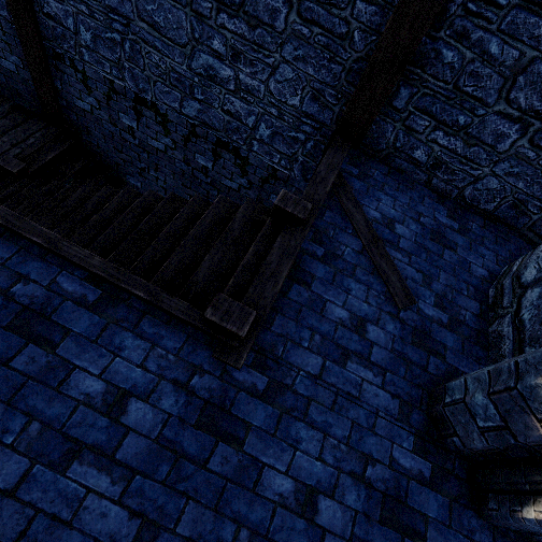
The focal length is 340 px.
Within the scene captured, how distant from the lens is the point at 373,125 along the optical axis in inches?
173

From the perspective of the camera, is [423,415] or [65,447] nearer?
[65,447]

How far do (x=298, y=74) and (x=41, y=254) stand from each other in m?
3.54

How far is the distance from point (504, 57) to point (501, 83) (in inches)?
9.9

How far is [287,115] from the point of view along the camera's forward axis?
480cm

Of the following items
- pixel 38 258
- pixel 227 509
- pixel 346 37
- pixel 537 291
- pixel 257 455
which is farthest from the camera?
pixel 346 37

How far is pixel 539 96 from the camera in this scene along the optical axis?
3457 mm

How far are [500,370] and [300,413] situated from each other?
150cm

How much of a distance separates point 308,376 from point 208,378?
2.70ft

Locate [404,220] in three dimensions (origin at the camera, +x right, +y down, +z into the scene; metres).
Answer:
(1.68, -0.63, 4.21)

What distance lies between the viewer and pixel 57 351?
2.52 metres

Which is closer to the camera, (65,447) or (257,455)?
(65,447)

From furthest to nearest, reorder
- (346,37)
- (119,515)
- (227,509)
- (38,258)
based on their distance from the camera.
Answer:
(346,37) > (38,258) > (227,509) > (119,515)

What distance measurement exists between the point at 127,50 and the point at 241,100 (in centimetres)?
186

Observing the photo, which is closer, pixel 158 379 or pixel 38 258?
pixel 158 379

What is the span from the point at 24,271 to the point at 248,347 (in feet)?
6.01

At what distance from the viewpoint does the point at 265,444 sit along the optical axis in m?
2.55

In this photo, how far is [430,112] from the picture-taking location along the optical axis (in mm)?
4003

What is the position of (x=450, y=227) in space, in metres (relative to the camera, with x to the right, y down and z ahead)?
(2.34, -0.57, 4.38)

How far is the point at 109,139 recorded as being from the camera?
669 centimetres

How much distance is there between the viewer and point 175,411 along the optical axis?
2.51 metres

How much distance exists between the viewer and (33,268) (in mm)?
2764

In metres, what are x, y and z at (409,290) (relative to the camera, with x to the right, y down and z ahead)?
(1.48, 0.21, 3.61)
